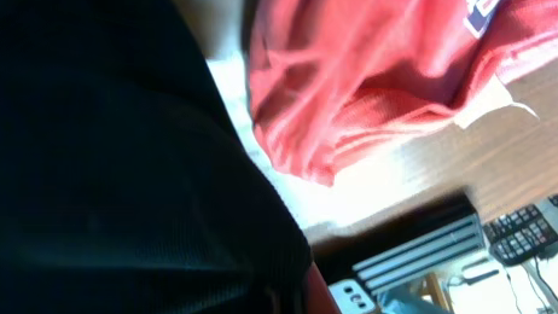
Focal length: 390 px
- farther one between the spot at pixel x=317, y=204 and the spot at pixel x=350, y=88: spot at pixel x=317, y=204
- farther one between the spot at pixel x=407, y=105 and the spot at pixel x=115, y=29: spot at pixel x=407, y=105
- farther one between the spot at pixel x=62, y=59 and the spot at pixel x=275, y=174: spot at pixel x=275, y=174
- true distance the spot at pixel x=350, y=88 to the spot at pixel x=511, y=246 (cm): 179.3
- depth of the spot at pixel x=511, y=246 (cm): 164.6
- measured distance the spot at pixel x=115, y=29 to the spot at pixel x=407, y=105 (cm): 14.0
